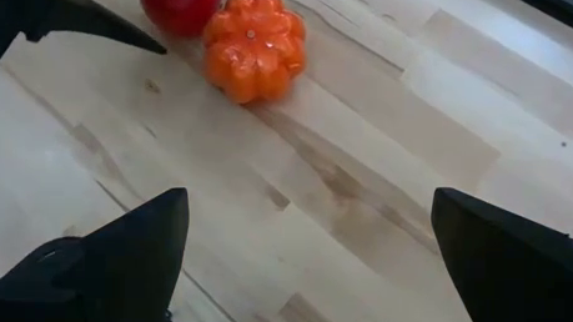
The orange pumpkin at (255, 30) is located 8.0 in from the end effector's fingertips.
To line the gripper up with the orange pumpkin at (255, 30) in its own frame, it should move 1.2 in left and 1.1 in up.
